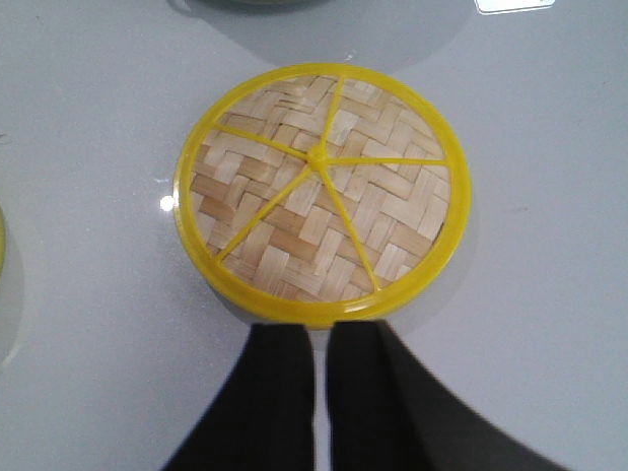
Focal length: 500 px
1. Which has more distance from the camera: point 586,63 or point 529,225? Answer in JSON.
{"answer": "point 586,63"}
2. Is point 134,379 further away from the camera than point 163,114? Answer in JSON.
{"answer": false}
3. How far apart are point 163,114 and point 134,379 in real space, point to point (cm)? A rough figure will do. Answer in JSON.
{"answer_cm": 22}
